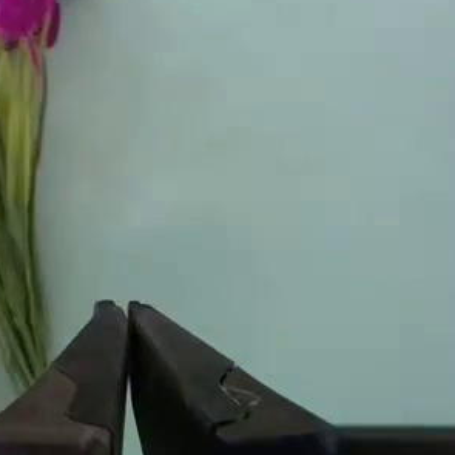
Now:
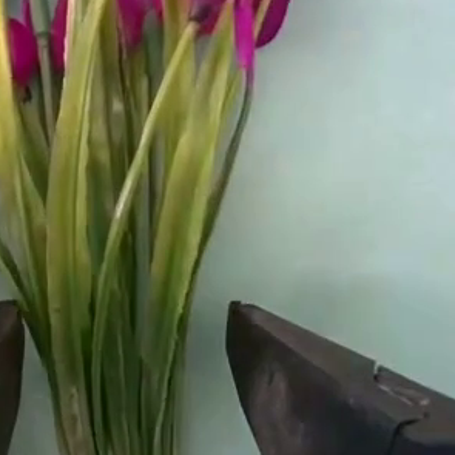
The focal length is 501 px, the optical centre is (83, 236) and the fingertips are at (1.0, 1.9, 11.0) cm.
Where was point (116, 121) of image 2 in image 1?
out of view
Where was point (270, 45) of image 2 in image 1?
[55, 46]
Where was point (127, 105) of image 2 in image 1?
out of view
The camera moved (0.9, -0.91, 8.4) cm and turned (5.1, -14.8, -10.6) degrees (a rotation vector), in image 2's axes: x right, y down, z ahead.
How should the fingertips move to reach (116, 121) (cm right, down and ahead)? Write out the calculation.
Same point in image 1: out of view, so can't triangulate
Depth by eye ~ 10.8 cm
Right of the camera = (x - centre x) * depth / focal length = (116 - 83) * 10.8 / 501 = 0.7 cm
Down from the camera = (y - centre y) * depth / focal length = (121 - 236) * 10.8 / 501 = -2.5 cm
From the fingertips = (right, down, depth) - fingertips = (0.7, -2.5, 10.8) - (1.0, 1.9, 11.0) = (-0.3, -4.4, -0.2) cm
Between the fingers? no
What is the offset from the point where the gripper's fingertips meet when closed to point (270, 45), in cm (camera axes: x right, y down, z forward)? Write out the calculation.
Same point in image 1: (55, 46)
Lens distortion: small
Corrected for the turn = (55, 46) rotated by (-5.1, 14.8, 10.6) degrees = (216, 101)
Parallax in y = 101 - 45 = 56 px
Pixels from centre = 101 - 236 = -135 px
Depth = (focal length * move down - pixels from centre * move ahead) / parallax = (501 * (-0.91) - (-135) * 8.4) / 56 = (-455.91 - (-1134)) / 56 = 678.09 / 56 = 12.1 cm
Right of the camera = (x - centre x) * depth / focal length = (270 - 83) * 12.1 / 501 = 4.5 cm
Down from the camera = (y - centre y) * depth / focal length = (45 - 236) * 12.1 / 501 = -4.6 cm
From the fingertips = (right, down, depth) - fingertips = (4.5, -4.6, 12.1) - (1.0, 1.9, 11.0) = (3.5, -6.5, 1.1) cm
Between the fingers? no
